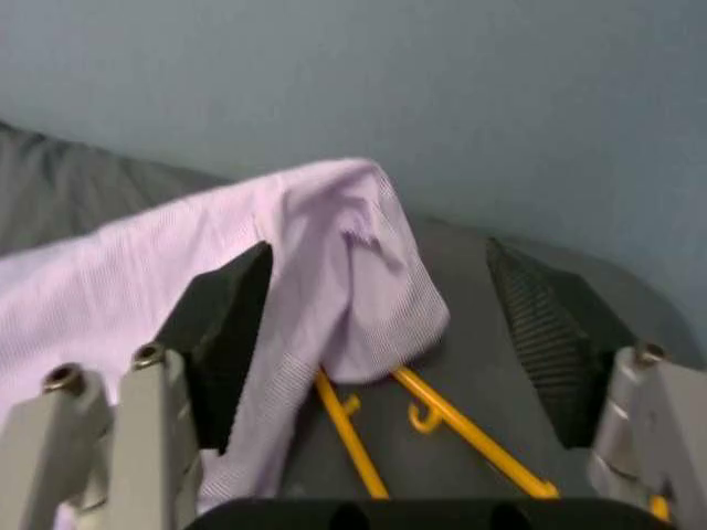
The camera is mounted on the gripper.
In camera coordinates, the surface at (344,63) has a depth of 39.3 centimetres.
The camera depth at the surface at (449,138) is 40.7 centimetres.
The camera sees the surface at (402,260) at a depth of 28.9 centimetres.
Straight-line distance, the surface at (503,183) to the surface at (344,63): 21.0 centimetres.
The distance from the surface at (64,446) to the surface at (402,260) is 24.1 centimetres.
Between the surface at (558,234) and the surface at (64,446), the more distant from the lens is the surface at (558,234).
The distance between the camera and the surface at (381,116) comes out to 41.5 centimetres.
